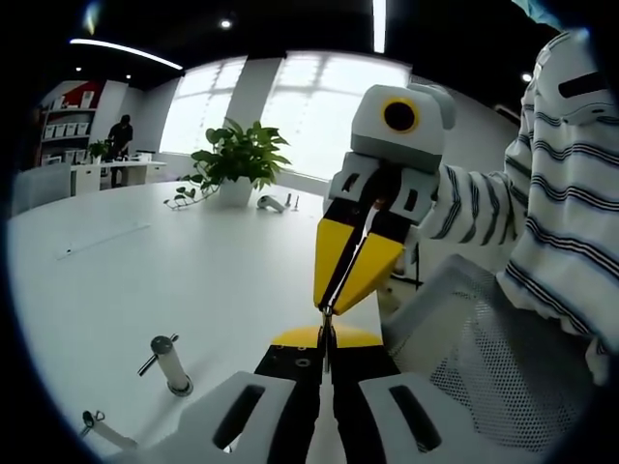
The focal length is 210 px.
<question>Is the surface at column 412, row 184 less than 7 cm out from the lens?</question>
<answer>No</answer>
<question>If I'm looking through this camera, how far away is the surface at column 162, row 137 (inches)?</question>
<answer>105.6 in</answer>
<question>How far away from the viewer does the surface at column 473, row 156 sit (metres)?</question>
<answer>1.819 m</answer>
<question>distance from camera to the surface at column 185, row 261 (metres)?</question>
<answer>0.314 m</answer>
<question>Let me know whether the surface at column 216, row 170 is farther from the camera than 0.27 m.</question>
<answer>Yes</answer>
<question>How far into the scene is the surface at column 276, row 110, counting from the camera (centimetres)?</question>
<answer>224.0 cm</answer>
